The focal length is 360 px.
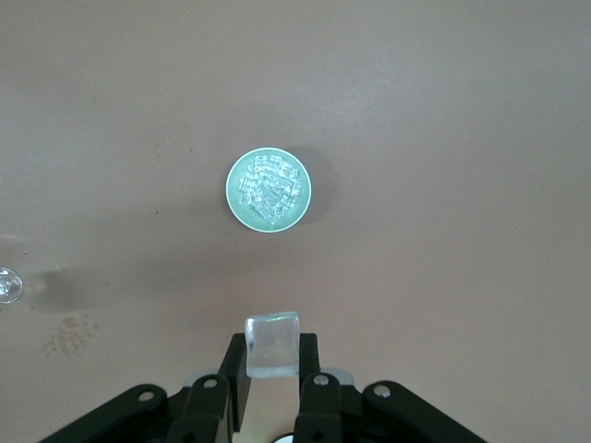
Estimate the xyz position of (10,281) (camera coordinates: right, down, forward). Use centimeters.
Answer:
(-52.4, 10.8, 64.6)

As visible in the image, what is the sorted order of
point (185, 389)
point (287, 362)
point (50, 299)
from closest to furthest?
point (185, 389)
point (287, 362)
point (50, 299)

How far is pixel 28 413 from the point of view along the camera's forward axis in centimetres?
70.8

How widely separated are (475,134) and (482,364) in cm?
43.4

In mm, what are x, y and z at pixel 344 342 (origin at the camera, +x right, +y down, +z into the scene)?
(89, 226, 672)

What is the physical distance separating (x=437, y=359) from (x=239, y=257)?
1.390 feet

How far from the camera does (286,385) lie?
2.270 ft

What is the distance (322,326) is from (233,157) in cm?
34.6

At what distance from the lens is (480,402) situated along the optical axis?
70.2 cm

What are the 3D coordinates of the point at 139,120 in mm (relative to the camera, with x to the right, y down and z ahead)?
(-260, -169, 585)

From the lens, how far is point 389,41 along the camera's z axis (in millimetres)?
557

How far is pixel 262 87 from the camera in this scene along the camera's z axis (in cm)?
57.4

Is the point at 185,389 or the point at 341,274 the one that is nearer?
the point at 185,389

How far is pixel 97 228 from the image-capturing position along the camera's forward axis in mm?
626

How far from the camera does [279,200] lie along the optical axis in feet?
1.919

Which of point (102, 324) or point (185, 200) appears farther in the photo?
point (102, 324)

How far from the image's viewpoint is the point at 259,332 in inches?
6.34

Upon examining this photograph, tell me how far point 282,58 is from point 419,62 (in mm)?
219

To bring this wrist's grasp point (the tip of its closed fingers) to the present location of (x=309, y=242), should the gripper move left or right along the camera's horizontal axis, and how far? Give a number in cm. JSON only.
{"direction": "right", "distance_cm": 3.2}

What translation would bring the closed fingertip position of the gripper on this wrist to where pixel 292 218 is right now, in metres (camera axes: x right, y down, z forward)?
(0.002, -0.067, 0.411)

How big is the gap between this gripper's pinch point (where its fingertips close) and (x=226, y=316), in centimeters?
52.4

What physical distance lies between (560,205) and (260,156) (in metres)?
0.523

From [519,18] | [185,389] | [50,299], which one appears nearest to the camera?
[185,389]

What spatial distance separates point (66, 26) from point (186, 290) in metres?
0.469

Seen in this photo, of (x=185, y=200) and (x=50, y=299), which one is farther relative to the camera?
(x=50, y=299)

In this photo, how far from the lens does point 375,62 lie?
564 millimetres

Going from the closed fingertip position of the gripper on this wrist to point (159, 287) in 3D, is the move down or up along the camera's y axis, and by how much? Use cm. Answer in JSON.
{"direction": "down", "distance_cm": 5.8}
